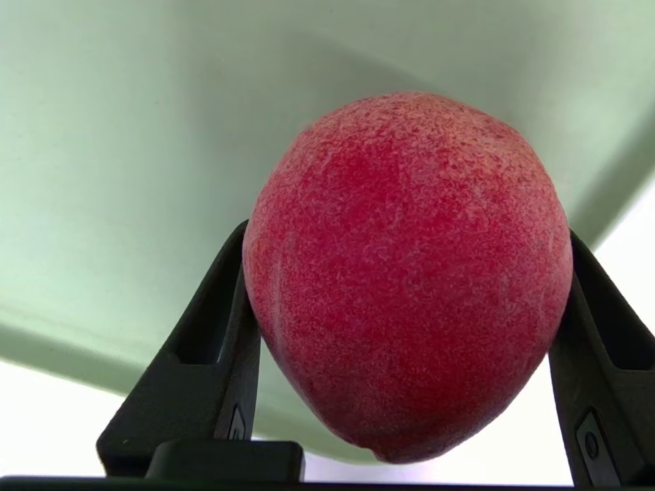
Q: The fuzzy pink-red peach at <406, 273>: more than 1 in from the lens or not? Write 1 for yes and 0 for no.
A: 1
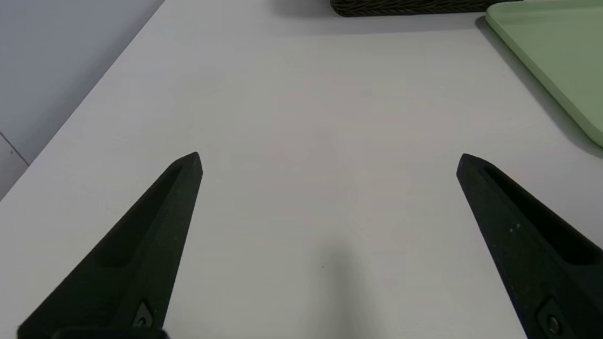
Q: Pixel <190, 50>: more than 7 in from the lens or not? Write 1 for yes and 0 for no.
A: 1
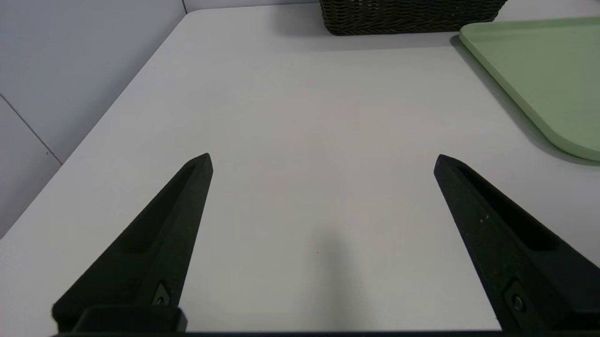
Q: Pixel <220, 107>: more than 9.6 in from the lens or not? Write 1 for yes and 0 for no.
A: 1
